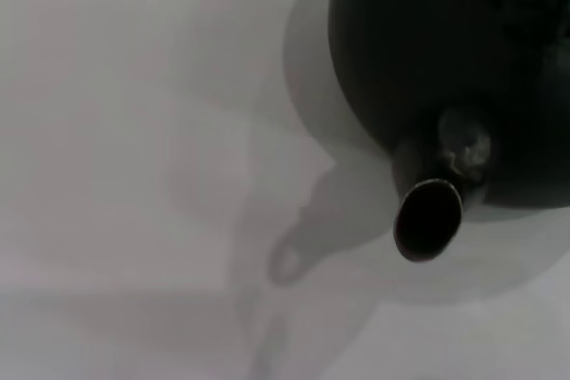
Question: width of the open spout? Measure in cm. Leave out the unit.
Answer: 2.4

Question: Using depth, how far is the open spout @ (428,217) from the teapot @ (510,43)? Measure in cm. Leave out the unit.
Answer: 6.2

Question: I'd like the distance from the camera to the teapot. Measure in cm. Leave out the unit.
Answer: 18.8

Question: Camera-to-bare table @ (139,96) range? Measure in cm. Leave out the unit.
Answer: 25.8

